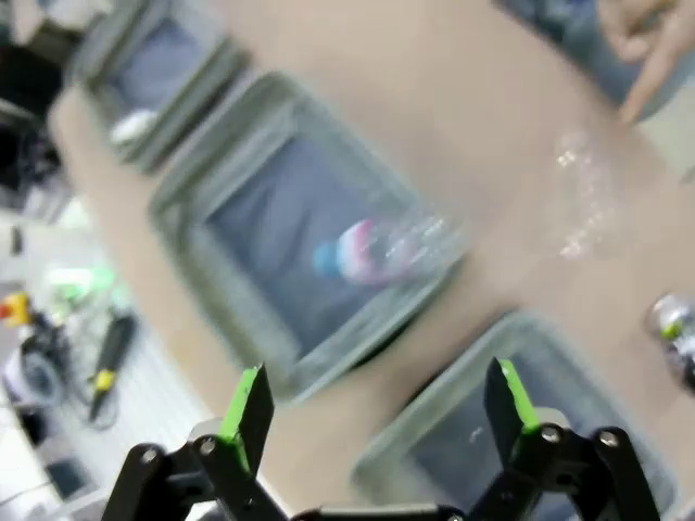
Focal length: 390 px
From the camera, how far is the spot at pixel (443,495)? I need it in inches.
14.5 inches
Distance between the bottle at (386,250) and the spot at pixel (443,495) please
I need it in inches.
10.7 inches
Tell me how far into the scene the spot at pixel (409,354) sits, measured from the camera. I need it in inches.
15.6 inches
